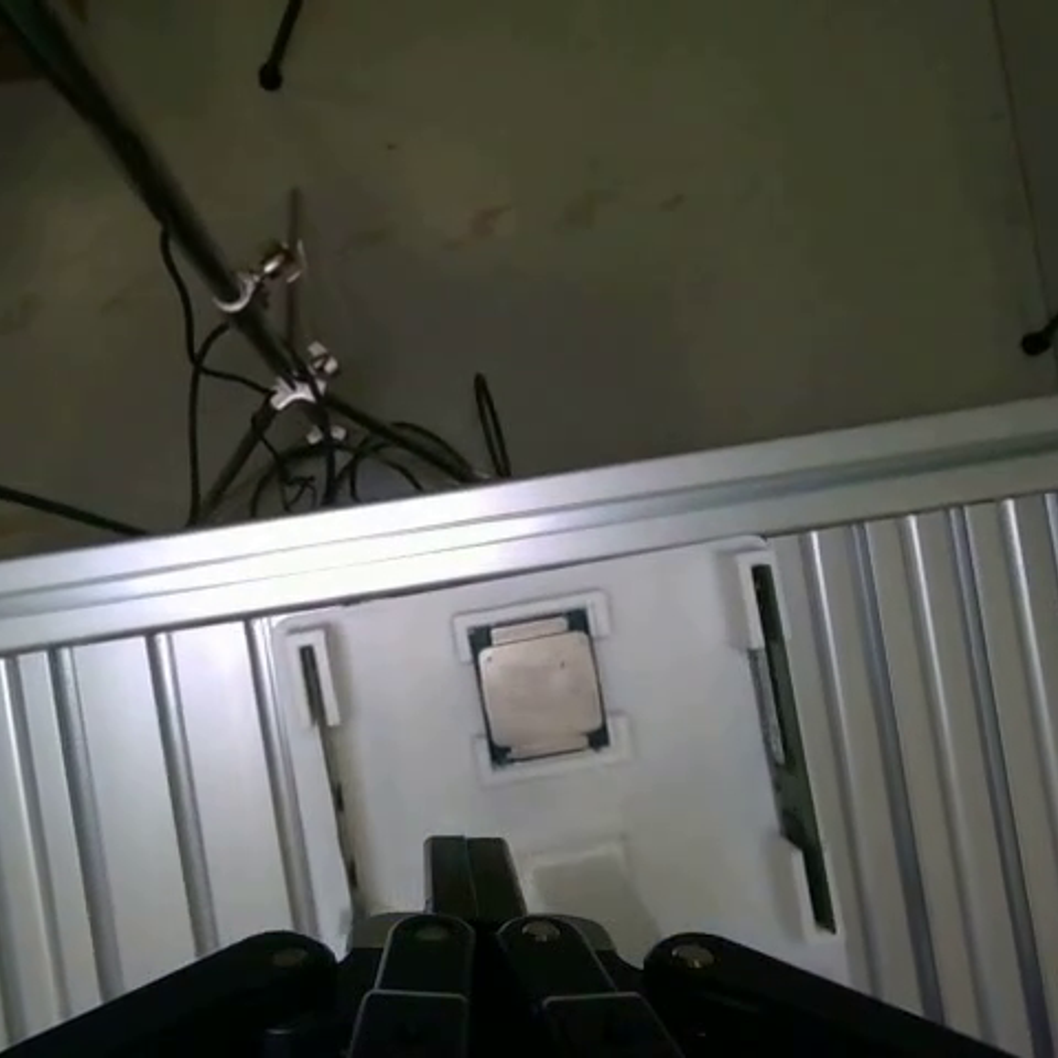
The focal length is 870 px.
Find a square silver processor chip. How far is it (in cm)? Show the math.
Pixel: (541, 684)
Edge pixels: (527, 621), (551, 754)
Size in pixels = sqrt((551 - 527)^2 + (754 - 621)^2) = 135 px
Actual size ≈ 4.9 cm
Depth = focal length * actual size / size in pixels = 870 * 4.9 / 135 = 31.6 cm
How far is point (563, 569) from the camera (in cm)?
33.2
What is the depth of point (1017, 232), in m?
1.205
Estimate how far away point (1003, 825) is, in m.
0.335
